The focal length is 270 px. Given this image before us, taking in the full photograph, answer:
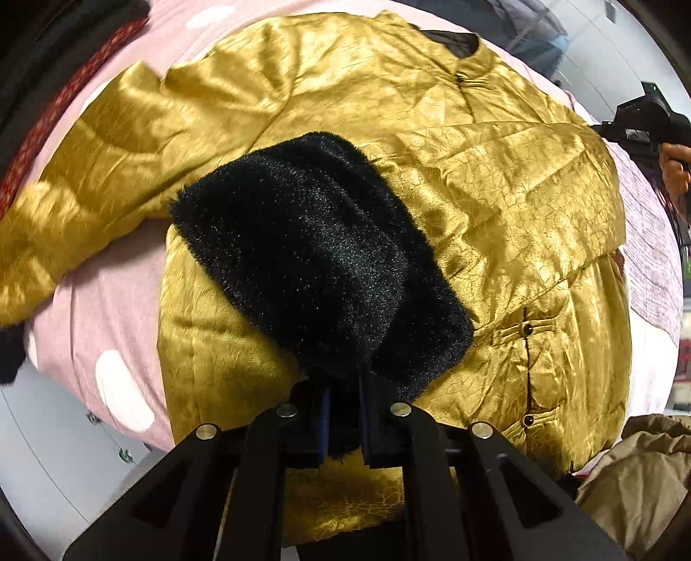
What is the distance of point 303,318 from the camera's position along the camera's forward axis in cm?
9.7

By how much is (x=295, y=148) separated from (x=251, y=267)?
6.1cm

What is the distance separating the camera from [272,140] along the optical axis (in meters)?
0.17

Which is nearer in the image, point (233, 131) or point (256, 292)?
point (256, 292)

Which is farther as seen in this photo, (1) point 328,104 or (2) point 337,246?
(1) point 328,104

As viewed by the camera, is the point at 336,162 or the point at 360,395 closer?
the point at 360,395

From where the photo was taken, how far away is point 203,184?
10.0 cm

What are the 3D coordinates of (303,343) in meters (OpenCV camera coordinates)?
(-0.015, 0.020, 0.097)

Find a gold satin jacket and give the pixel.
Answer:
[497, 207]

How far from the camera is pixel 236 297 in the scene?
10.2 centimetres

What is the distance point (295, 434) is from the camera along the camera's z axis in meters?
0.06

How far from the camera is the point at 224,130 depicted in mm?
150

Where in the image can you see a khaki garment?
(639,475)

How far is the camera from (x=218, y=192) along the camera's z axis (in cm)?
9.9

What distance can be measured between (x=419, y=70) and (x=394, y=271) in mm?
249

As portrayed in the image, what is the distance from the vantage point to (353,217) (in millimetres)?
110

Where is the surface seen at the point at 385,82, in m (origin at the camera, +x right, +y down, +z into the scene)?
(0.038, -0.196, 0.190)

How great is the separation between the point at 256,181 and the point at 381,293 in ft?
0.23

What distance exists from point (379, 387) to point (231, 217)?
8.6 cm
